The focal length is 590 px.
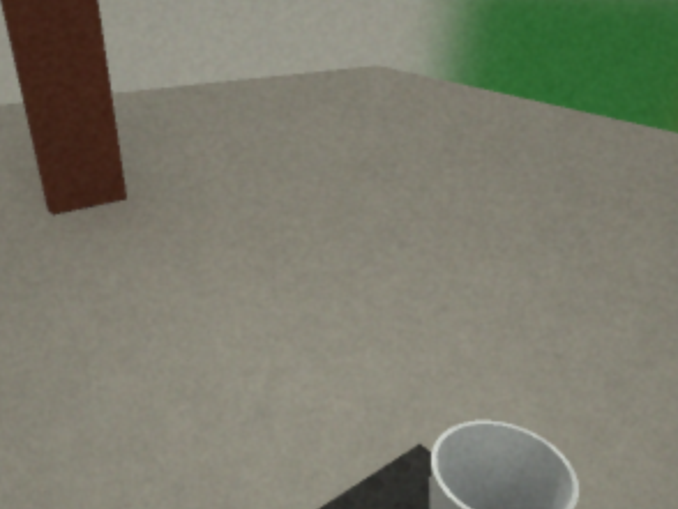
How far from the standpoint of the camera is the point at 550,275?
2.190 metres

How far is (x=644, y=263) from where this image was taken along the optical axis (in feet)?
7.618

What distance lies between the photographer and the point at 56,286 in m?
1.924

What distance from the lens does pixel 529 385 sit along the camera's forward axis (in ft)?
5.194

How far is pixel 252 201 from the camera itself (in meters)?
2.698

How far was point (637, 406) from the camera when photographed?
5.015 feet

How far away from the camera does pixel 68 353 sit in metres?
1.599

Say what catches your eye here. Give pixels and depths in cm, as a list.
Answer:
- cup (499, 489): 36.3 cm

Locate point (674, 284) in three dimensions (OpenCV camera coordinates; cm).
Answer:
(122.2, 11.6, 217.6)

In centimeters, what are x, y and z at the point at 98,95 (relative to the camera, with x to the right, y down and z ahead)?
(-96.1, -62.4, 241.2)

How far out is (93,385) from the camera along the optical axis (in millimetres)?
1481
